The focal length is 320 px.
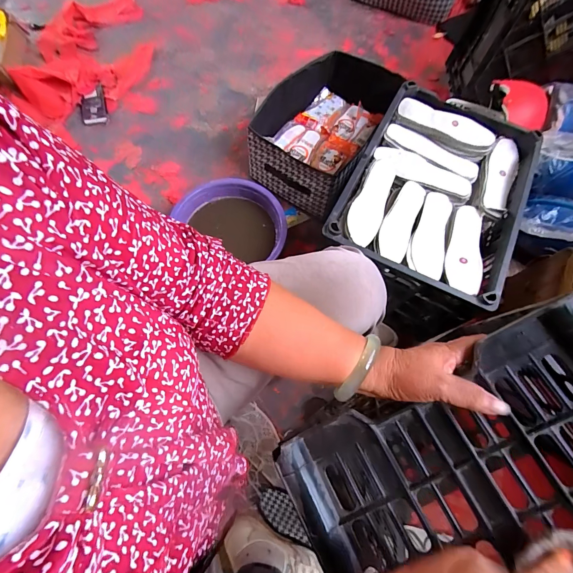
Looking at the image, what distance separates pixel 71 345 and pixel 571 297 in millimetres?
382

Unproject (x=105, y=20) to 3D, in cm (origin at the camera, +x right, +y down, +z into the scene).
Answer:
(-81.6, -119.8, 144.7)

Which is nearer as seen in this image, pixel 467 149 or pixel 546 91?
pixel 467 149

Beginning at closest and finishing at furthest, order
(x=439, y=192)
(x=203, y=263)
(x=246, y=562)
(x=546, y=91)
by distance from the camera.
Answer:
(x=203, y=263)
(x=246, y=562)
(x=439, y=192)
(x=546, y=91)

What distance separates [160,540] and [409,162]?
80.1 cm

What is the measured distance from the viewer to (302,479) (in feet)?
1.03

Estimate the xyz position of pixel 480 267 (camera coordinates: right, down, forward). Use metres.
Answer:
(0.398, -0.040, 0.660)

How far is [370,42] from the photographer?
123.4 centimetres

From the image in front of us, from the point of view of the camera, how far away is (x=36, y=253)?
16.5 centimetres

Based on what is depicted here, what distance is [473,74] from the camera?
98.6 cm

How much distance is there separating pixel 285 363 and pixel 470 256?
1.766ft

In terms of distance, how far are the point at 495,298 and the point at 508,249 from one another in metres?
0.13

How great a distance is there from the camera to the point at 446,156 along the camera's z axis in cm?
77.0

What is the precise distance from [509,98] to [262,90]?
783 millimetres

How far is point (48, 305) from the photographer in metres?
0.17

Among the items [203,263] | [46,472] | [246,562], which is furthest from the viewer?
[246,562]

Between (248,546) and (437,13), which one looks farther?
(437,13)

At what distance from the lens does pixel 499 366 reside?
301 millimetres

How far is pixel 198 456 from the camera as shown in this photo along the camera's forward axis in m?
0.25

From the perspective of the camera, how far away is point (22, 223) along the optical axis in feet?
0.53

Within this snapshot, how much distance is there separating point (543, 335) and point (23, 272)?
39.3 centimetres

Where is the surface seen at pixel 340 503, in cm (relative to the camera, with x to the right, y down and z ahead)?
(5.2, 21.2, 31.3)

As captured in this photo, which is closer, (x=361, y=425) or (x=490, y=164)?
(x=361, y=425)
